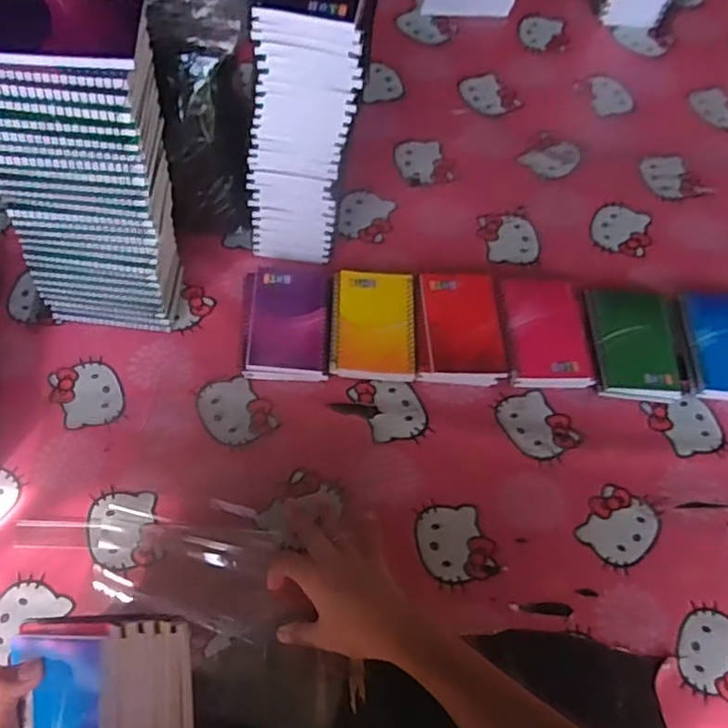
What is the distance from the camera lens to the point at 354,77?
59.6cm

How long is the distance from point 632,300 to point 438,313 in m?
0.247

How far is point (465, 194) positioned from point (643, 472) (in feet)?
1.343

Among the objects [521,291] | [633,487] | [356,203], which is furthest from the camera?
[356,203]

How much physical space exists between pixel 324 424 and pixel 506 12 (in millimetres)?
761

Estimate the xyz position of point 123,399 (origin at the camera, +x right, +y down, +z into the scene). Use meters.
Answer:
(-0.259, 0.041, 0.641)

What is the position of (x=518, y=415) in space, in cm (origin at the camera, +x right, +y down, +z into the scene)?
(15.7, 6.5, 71.2)

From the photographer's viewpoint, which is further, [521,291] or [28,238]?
[521,291]

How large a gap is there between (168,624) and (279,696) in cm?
19.4

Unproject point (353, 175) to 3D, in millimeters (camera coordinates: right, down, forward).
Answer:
(-26, -229, 886)

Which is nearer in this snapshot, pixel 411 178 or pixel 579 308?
pixel 579 308

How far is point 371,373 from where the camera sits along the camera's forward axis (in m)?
0.692

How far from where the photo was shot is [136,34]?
19.53 inches

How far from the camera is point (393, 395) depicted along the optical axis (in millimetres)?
701

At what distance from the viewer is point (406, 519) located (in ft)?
2.026

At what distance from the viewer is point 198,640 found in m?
0.518

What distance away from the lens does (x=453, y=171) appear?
910 mm

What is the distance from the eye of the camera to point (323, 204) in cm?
71.9

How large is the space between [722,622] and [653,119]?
69.3 centimetres

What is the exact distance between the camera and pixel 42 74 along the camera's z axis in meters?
0.476

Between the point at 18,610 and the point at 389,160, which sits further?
the point at 389,160

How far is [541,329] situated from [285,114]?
1.140ft

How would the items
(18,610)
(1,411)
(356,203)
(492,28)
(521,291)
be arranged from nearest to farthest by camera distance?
(18,610), (1,411), (521,291), (356,203), (492,28)
